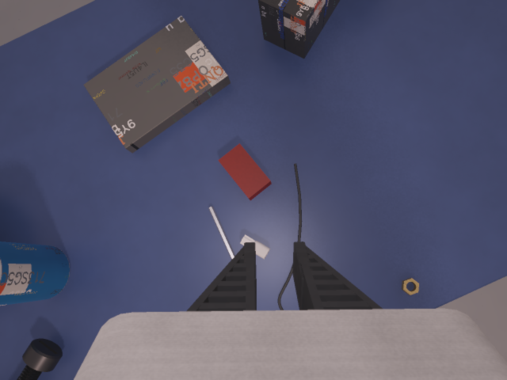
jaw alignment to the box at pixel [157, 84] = Left: 0.128 m / up: 0.045 m
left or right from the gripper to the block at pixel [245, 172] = Left
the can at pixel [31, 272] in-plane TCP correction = Left: 0.241 m / down: 0.134 m
